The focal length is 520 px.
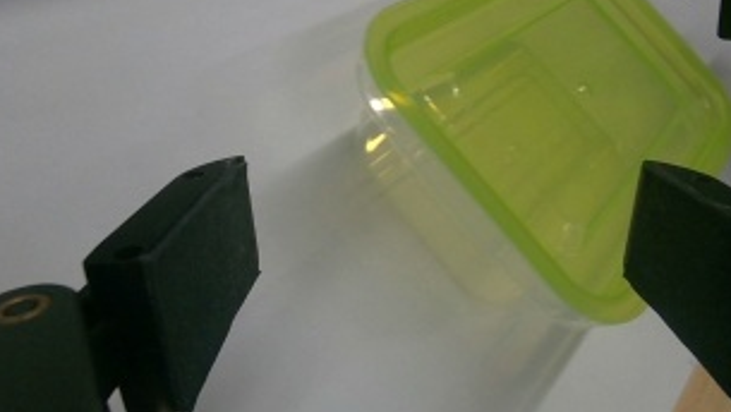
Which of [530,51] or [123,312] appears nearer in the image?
[123,312]

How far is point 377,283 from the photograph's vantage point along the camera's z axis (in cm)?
16.7

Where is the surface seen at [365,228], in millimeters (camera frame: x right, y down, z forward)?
(0, 8, 174)

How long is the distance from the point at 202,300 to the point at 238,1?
5.57 inches

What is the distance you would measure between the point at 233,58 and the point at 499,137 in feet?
0.353

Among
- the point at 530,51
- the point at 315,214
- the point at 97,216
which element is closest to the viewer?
the point at 97,216

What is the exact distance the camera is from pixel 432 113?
0.143 meters

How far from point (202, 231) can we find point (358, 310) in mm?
83

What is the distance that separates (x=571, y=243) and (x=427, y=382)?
8.6cm

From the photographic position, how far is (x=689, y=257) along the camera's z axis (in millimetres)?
84

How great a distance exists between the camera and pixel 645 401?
0.187 metres

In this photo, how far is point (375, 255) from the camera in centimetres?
17.1

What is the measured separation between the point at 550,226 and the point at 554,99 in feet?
0.228

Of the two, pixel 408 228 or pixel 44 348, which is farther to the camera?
pixel 408 228

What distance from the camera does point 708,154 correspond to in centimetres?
18.8

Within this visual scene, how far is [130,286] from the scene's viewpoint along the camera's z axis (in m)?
0.073

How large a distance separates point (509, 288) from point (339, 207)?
0.224 feet

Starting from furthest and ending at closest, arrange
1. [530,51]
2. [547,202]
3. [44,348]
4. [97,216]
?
[530,51]
[547,202]
[97,216]
[44,348]

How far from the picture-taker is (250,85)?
0.181 meters

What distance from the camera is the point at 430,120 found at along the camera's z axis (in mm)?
139

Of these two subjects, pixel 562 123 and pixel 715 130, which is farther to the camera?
pixel 562 123

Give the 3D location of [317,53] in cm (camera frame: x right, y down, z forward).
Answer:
(-1.8, -5.7, 19.8)

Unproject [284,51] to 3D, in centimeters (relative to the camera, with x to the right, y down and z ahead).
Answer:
(-2.9, -5.6, 19.2)
